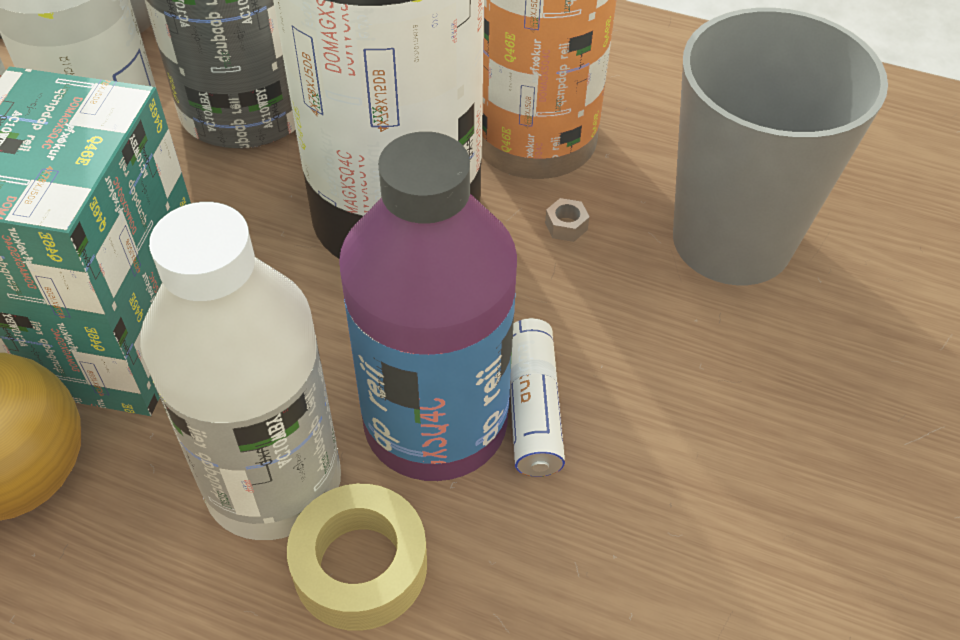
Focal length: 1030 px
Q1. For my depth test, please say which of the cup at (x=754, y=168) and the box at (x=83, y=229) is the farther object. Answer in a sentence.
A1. Seen from the camera, of the cup at (x=754, y=168) and the box at (x=83, y=229) the further one is the cup.

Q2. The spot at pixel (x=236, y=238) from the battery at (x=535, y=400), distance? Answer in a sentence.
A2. Between the spot at pixel (x=236, y=238) and the battery at (x=535, y=400), the distance is 6.6 inches.

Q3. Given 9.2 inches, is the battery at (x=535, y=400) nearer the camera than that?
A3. No.

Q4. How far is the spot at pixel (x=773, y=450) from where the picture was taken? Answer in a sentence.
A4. From the look of it, the spot at pixel (x=773, y=450) is 17.6 inches from the camera.

